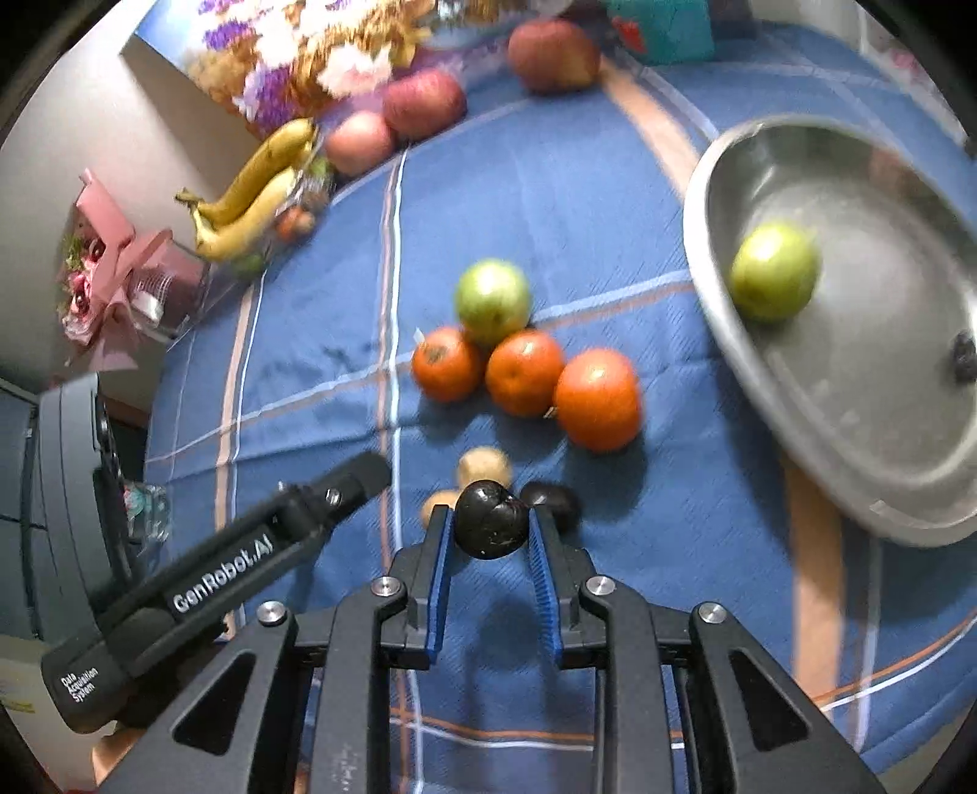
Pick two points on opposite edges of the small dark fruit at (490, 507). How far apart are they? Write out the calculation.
Actual size ≈ 2.6 cm
Edge pixels: (490, 480), (490, 559)
Apparent size = 559 - 480 = 79 px
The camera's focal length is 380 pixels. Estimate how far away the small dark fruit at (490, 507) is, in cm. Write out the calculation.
Depth = focal length × actual size / apparent size = 380 × 2.6 / 79 = 12.5 cm
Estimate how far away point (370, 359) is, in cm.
22.9
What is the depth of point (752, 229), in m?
0.13
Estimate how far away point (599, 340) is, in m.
0.16
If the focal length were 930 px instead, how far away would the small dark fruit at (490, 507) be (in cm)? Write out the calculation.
Depth = focal length × actual size / apparent size = 930 × 2.6 / 79 = 30.6 cm
